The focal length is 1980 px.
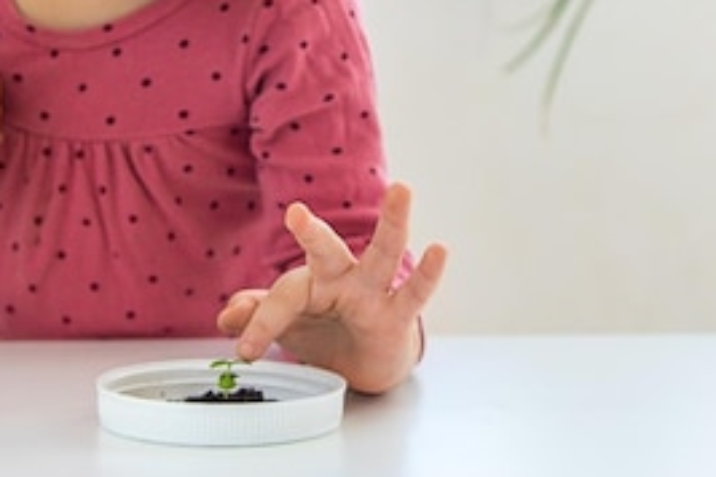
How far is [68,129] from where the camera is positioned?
4.35ft

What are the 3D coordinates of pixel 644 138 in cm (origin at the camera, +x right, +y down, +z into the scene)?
(27, -10, 187)

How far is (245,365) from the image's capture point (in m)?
1.01

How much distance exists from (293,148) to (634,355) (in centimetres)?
25

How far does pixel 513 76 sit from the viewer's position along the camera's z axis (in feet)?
5.97

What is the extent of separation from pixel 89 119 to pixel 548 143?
634 millimetres

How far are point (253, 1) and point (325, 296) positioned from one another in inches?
13.3

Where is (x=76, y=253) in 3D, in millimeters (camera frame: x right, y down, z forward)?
(-190, 10, 1337)

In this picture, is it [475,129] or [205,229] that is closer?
[205,229]

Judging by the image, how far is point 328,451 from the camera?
0.89m

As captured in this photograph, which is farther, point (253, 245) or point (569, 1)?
point (569, 1)

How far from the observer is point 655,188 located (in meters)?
1.88

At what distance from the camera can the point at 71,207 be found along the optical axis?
1332 millimetres

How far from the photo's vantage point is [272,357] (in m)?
1.15

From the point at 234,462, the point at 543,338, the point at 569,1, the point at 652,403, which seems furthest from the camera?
the point at 569,1

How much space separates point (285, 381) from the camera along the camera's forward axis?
999 millimetres

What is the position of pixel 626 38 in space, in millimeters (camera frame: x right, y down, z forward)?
(251, -187, 1848)

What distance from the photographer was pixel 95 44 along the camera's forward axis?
4.31 ft

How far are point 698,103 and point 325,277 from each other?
95cm

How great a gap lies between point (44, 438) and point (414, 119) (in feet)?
3.09

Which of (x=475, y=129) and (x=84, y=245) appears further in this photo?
(x=475, y=129)

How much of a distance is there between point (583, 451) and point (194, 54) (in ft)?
1.69

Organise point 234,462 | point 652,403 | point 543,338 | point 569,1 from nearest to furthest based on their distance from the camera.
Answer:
point 234,462 → point 652,403 → point 543,338 → point 569,1
